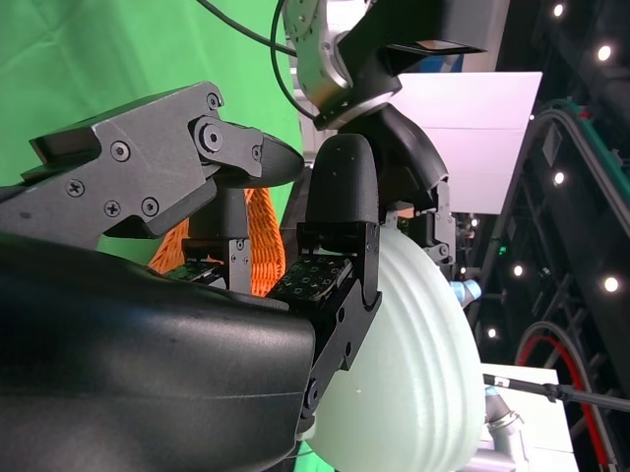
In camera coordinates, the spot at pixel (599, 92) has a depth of thirteen feet.
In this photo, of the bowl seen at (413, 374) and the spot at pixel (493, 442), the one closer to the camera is the bowl seen at (413, 374).
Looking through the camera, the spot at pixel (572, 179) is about fourteen feet away.
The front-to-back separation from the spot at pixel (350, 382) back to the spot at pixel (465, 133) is eight feet.
